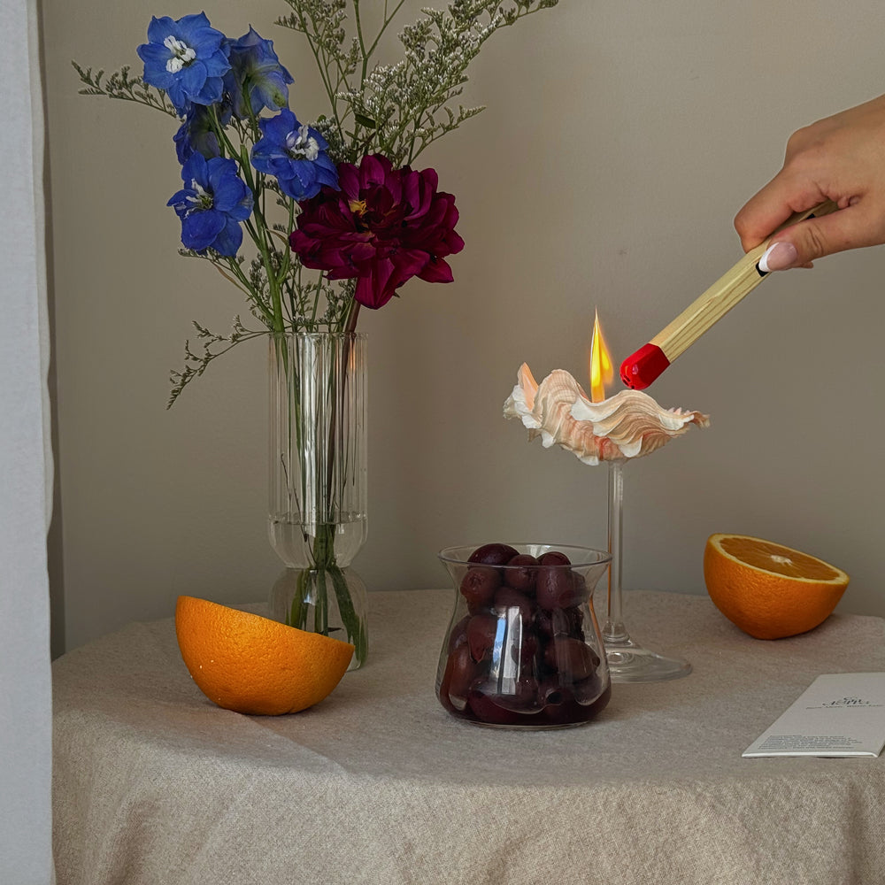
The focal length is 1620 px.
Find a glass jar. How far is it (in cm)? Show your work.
Location: (523, 635)
Edges: (523, 545), (523, 727)
Span in the image = 727 - 545 = 182 px
Physical span ≈ 8.3 cm
Distance from the camera = focal length · physical span / span in the image = 1620 · 8.3 / 182 = 73.9 cm
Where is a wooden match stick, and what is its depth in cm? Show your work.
Location: (705, 310)
Edges: (626, 384), (831, 200)
Span in the image = √((831 - 626)² + (384 - 200)²) = 275 px
Physical span ≈ 13.5 cm
Distance from the camera = focal length · physical span / span in the image = 1620 · 13.5 / 275 = 79.5 cm
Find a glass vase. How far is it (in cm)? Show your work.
Location: (319, 481)
Edges: (313, 333), (350, 667)
Span in the image = √((350 - 313)² + (667 - 333)²) = 336 px
Physical span ≈ 17.6 cm
Distance from the camera = focal length · physical span / span in the image = 1620 · 17.6 / 336 = 84.9 cm
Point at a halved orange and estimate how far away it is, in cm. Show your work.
Location: (257, 658)
Edges: (175, 632), (336, 683)
Span in the image = √((336 - 175)² + (683 - 632)²) = 169 px
Physical span ≈ 7.8 cm
Distance from the camera = focal length · physical span / span in the image = 1620 · 7.8 / 169 = 74.8 cm
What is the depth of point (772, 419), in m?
1.072
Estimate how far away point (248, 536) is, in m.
1.057
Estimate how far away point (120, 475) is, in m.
1.029
